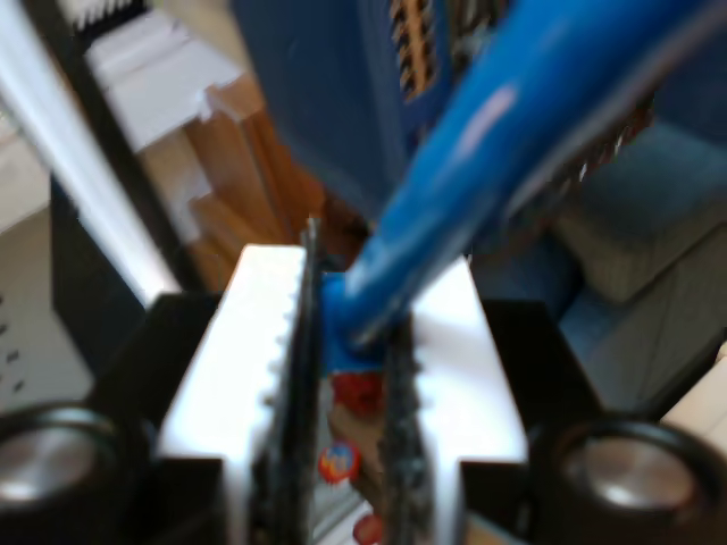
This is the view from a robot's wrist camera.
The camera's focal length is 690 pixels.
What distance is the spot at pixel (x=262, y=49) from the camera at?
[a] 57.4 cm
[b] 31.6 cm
a

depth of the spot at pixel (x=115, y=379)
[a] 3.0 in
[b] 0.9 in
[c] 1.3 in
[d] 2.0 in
a

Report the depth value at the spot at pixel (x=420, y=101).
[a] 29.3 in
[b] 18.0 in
b

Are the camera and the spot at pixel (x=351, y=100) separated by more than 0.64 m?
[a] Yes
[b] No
b

